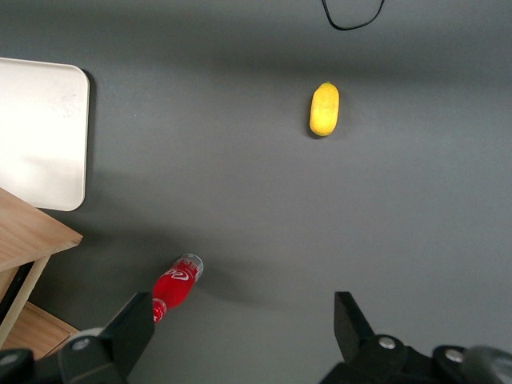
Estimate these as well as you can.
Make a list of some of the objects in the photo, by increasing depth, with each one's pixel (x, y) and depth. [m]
1. wooden shelf: [28, 234], 0.353 m
2. red soda bottle: [174, 286], 0.472 m
3. yellow mango: [325, 103], 0.514 m
4. white tray: [44, 106], 0.574 m

